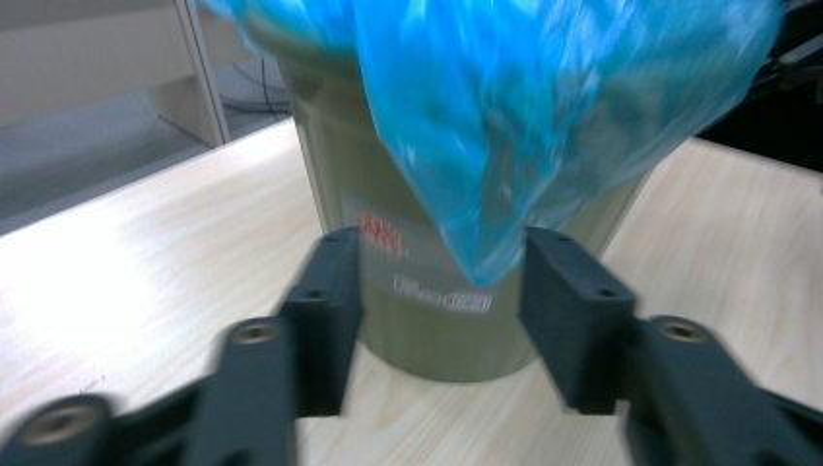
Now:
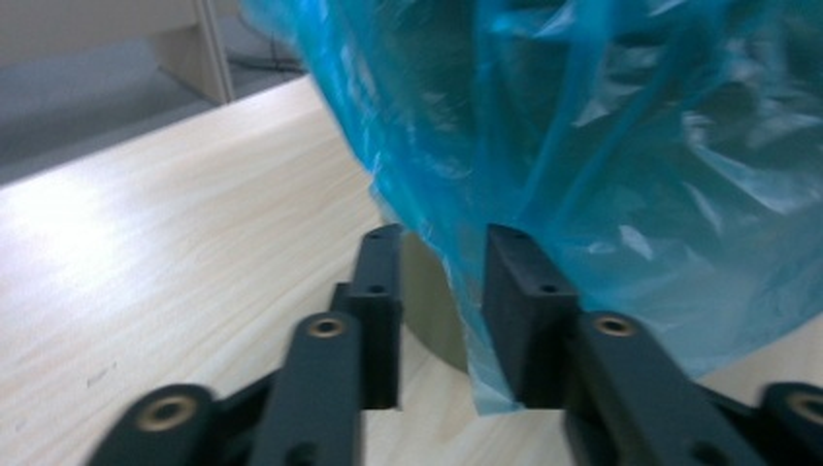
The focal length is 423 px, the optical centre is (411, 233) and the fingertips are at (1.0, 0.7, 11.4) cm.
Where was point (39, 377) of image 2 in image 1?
[40, 389]
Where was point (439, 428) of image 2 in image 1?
[377, 418]
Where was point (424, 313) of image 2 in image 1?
[376, 319]
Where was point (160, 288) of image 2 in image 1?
[144, 312]
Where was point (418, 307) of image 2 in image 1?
[373, 313]
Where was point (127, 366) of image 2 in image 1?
[113, 377]
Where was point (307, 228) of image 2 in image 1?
[276, 254]
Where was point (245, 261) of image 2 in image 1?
[219, 286]
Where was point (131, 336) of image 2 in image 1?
[117, 353]
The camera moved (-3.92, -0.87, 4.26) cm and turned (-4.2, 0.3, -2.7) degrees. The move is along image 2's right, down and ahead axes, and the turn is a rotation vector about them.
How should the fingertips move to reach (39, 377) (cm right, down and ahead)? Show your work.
Same point in image 1: (40, 389)
Lens distortion: small
With the camera's turn undone = (40, 389) rotated by (4.2, -0.3, 2.7) degrees = (38, 338)
Parallax in y = 338 - 377 = -39 px
Pixels from centre = 338 - 233 = 105 px
Depth = (focal length * move down - pixels from centre * move ahead) / parallax = (423 * (-0.87) - 105 * 4.26) / (-39) = (-368.01 - 447.3) / (-39) = -815.31 / (-39) = 20.9 cm
Right of the camera ≈ -18.6 cm
Down from the camera ≈ 7.2 cm
Offset = (right, down, depth) - fingertips = (-18.6, 7.2, 20.9) - (1.0, 0.7, 11.4) = (-19.6, 6.5, 9.5) cm
Between the fingers? no
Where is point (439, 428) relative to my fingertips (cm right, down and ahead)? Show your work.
Same point in image 1: (377, 418)
Lens distortion: small
With the camera's turn undone = (377, 418) rotated by (4.2, -0.3, 2.7) degrees = (368, 380)
Parallax in x = 368 - 439 = -71 px
Pixels from centre = 368 - 411 = -43 px
Depth = (focal length * move right - pixels from centre * move ahead) / parallax = (423 * (-3.92) - (-43) * 4.26) / (-71) = (-1658.16 - (-183.18)) / (-71) = -1474.98 / (-71) = 20.8 cm
Right of the camera = (x - centre x) * depth / focal length = (439 - 411) * 20.8 / 423 = 1.4 cm
Down from the camera = (y - centre y) * depth / focal length = (428 - 233) * 20.8 / 423 = 9.6 cm
Offset = (right, down, depth) - fingertips = (1.4, 9.6, 20.8) - (1.0, 0.7, 11.4) = (0.4, 8.9, 9.4) cm
Between the fingers? no
